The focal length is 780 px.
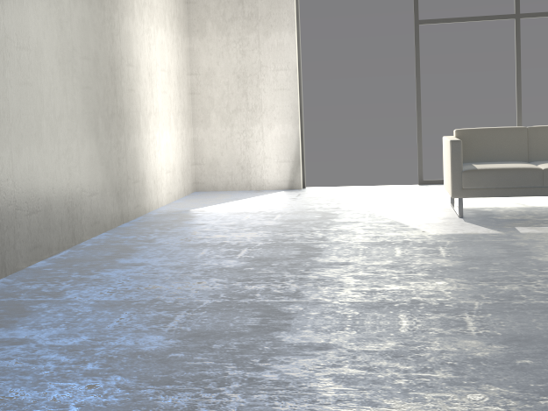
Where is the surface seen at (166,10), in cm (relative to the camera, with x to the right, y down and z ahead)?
(-108, -195, 764)

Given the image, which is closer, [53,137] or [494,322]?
[494,322]

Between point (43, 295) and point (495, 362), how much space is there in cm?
223

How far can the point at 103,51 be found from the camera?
19.4 feet

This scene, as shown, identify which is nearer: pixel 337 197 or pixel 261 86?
pixel 337 197

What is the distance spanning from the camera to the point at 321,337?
118 inches

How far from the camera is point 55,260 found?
479cm

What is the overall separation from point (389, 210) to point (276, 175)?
7.37 ft

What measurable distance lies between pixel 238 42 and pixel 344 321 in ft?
18.7

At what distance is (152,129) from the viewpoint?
23.4 ft

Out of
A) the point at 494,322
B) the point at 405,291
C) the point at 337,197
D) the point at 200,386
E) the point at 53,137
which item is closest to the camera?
the point at 200,386

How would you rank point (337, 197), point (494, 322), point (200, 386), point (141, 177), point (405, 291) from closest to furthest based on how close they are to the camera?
1. point (200, 386)
2. point (494, 322)
3. point (405, 291)
4. point (141, 177)
5. point (337, 197)

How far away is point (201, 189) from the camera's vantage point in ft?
28.5

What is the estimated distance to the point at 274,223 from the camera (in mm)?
6018

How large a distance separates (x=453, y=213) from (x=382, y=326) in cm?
328

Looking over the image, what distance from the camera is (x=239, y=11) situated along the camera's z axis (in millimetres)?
8371

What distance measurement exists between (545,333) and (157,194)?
4.80 meters

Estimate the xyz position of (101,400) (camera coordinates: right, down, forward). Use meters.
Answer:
(-0.54, 0.60, 2.42)

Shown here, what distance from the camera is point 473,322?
124 inches

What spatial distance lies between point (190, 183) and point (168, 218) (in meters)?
2.00

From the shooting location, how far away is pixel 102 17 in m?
5.88

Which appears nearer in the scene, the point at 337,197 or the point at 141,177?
the point at 141,177

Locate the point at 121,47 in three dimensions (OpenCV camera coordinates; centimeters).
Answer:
(-126, -130, 631)
